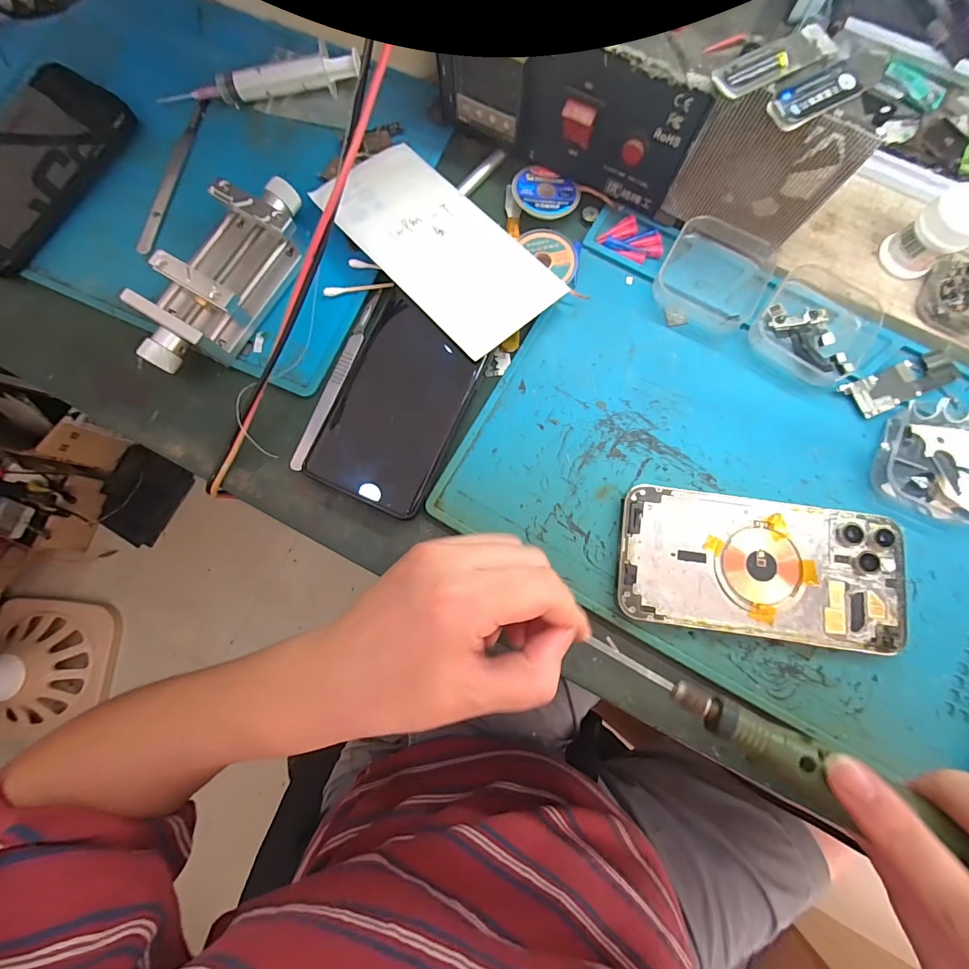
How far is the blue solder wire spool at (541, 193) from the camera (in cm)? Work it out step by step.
Edge pixels: (512, 179), (574, 210)
Real size parallel to the image plane ≈ 4.7 cm
Apparent size = √((574 − 512)² + (210 − 179)²) = 69 px
Focal length ≈ 420 px
Depth = focal length × real size / apparent size = 420 × 4.7 / 69 = 28.6 cm
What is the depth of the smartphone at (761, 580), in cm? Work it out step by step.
Edge pixels: (617, 553), (906, 593)
Real size parallel to the image plane ≈ 17.0 cm
Apparent size = √((906 − 617)² + (593 − 553)²) = 292 px
Depth = focal length × real size / apparent size = 420 × 17.0 / 292 = 24.5 cm
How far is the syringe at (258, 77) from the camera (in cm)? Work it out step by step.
Edge pixels: (157, 99), (358, 75)
Real size parallel to the image plane ≈ 14.3 cm
Apparent size = √((358 − 157)² + (99 − 75)²) = 202 px
Depth = focal length × real size / apparent size = 420 × 14.3 / 202 = 29.7 cm
